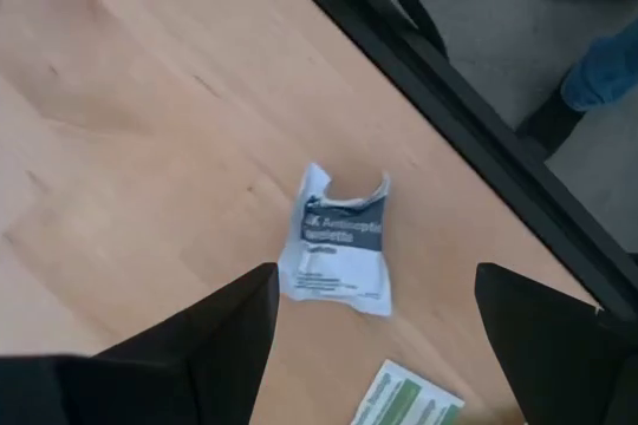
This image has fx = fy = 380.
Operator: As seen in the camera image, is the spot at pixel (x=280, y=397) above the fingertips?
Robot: No.
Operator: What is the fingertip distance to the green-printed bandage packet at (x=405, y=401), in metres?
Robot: 0.072m.
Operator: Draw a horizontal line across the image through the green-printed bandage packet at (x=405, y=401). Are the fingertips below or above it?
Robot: Above.
